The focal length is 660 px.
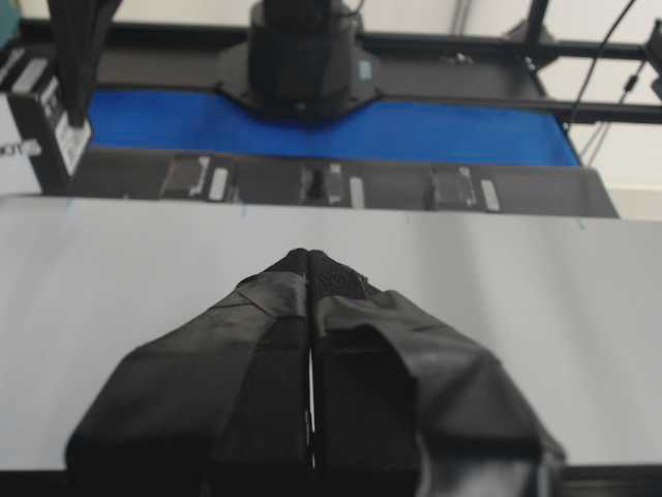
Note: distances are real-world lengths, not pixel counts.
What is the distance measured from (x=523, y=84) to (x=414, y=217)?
543mm

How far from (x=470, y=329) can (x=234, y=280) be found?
12.0 cm

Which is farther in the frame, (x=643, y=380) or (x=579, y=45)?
(x=579, y=45)

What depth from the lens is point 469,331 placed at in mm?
321

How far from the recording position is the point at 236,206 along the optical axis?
0.380 m

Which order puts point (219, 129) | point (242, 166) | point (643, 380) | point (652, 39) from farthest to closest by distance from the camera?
point (652, 39), point (219, 129), point (242, 166), point (643, 380)

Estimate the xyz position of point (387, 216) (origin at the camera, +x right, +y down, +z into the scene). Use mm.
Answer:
(39, -16, 381)

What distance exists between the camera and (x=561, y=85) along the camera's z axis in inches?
71.18

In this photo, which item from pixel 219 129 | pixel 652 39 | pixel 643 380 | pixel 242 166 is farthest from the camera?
pixel 652 39

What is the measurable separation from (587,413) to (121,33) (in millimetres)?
792

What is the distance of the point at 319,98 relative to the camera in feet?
2.477

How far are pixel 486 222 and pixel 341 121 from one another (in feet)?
1.261

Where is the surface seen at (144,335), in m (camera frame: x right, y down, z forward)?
(-0.082, 0.043, 0.307)

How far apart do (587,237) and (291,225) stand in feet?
0.558

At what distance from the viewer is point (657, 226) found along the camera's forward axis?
387mm

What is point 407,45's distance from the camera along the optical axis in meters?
0.903

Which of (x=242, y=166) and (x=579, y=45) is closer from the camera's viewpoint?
(x=242, y=166)

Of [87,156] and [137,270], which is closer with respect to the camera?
[137,270]

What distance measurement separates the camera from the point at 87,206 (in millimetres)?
373

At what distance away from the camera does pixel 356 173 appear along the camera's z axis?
0.505 metres

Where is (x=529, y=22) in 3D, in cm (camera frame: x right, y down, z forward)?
(29.2, -30.8, 91.2)

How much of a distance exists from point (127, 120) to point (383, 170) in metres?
0.304

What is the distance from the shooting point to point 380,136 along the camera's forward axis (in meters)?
0.722
